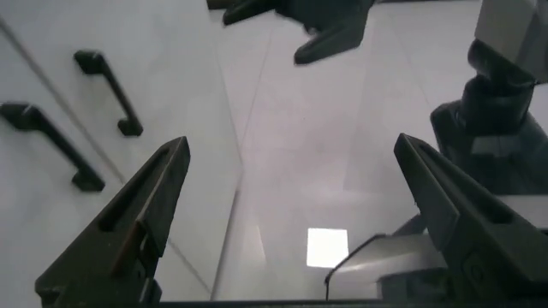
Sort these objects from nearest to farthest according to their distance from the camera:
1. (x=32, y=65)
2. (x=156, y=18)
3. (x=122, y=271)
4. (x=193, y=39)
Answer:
(x=122, y=271), (x=32, y=65), (x=156, y=18), (x=193, y=39)

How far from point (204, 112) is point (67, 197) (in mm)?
362

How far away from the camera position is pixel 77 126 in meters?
0.268

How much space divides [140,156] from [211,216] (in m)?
0.321

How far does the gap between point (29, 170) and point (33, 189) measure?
1.6 cm

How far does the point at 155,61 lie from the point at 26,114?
8.68 inches

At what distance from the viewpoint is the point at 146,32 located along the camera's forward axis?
376mm

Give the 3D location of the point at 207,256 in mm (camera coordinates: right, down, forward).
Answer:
(-153, 225, 645)

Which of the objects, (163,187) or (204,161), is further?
(204,161)

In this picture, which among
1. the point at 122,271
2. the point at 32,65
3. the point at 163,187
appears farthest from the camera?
the point at 32,65

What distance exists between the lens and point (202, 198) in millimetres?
602

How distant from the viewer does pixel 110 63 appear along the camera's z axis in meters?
0.309

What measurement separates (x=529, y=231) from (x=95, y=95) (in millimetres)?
343

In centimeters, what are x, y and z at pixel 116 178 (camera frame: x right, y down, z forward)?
(-18.5, 2.3, 32.6)

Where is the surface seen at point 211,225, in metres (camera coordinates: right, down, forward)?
(-0.149, 0.158, 0.663)

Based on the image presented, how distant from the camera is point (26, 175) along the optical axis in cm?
21.9

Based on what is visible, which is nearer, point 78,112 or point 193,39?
point 78,112

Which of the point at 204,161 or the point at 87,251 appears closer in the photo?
the point at 87,251

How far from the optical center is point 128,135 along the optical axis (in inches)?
12.92

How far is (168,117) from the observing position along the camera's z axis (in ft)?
1.453

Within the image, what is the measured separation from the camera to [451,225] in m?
0.086

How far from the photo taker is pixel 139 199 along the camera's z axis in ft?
0.288
